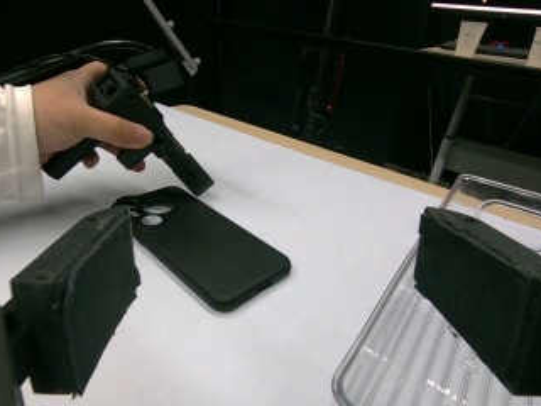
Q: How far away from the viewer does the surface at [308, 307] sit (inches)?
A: About 10.2 inches.
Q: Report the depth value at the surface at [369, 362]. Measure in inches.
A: About 8.7 inches.
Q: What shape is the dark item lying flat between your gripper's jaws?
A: It is a rectangle with rounded corners.
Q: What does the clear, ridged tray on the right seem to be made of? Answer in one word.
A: Plastic
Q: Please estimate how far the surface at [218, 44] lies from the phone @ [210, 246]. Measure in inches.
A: About 62.0 inches.
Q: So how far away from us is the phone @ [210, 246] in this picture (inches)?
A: About 11.4 inches.
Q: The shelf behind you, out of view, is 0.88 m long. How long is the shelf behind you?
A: The shelf behind you is 0.88 m long.
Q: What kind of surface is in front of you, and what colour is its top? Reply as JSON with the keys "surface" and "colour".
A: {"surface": "table", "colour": "white"}
